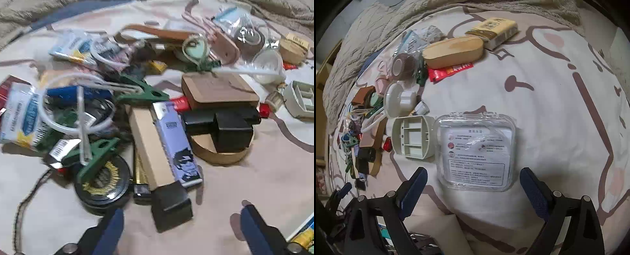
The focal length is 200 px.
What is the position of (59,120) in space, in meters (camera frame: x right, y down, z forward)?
(-0.084, -0.008, 0.157)

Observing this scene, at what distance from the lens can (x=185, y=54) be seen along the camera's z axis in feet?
0.76

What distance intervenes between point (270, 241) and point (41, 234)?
0.15 meters

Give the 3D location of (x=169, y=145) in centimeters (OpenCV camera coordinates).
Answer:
(1.0, 1.5, 15.5)

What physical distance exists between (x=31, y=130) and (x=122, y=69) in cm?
10.9

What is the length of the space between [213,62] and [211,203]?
0.17 m

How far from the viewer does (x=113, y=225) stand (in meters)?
0.09

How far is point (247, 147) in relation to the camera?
158mm

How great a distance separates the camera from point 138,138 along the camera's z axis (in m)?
0.16

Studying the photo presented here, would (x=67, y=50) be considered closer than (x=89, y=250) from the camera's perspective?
No

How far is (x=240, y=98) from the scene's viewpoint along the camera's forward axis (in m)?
0.17

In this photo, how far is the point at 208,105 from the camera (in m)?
0.17

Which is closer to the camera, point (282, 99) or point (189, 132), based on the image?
point (189, 132)

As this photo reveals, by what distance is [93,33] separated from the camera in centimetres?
29.0

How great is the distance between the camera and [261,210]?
5.37 inches

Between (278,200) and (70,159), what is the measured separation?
0.18 meters

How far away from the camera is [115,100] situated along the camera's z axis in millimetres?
169

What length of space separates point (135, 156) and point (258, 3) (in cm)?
48.1

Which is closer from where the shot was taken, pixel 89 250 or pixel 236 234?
pixel 89 250

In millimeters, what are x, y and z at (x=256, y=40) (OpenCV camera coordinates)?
(143, -137, 252)

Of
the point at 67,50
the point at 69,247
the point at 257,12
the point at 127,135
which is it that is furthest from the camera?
the point at 257,12

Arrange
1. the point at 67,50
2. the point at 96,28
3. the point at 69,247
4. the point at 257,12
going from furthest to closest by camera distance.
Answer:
the point at 257,12 → the point at 96,28 → the point at 67,50 → the point at 69,247

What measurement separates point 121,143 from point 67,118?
5.1 centimetres
